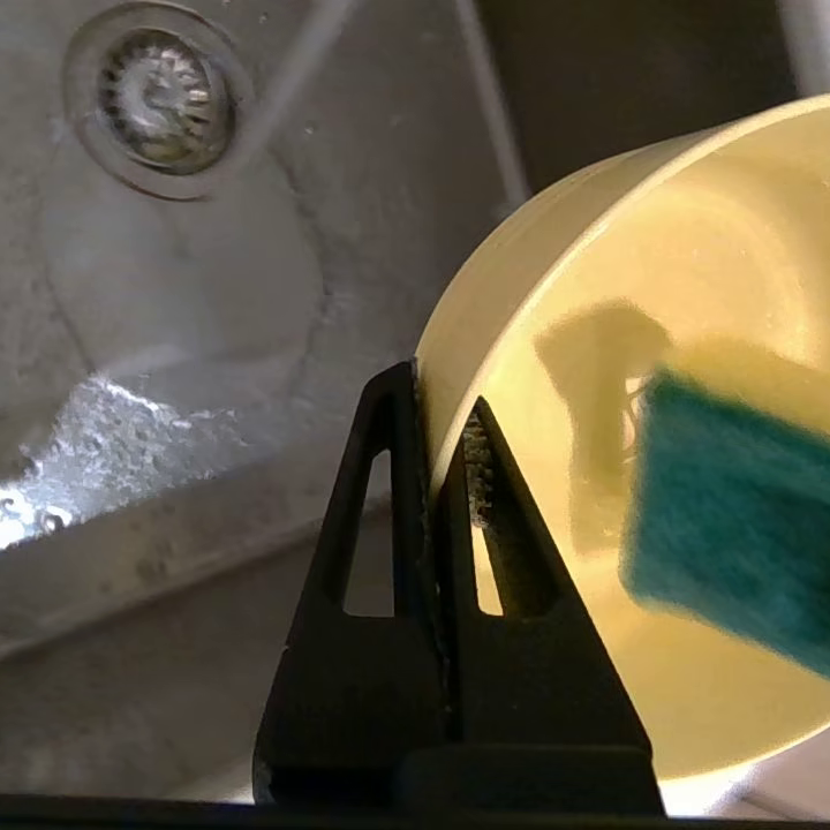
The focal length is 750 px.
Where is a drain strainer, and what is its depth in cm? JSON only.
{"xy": [159, 88], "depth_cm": 43.3}
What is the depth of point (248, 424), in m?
0.444
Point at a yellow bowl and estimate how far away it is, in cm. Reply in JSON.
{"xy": [635, 255], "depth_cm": 16.5}
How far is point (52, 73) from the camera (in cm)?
40.7
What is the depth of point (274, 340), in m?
0.454
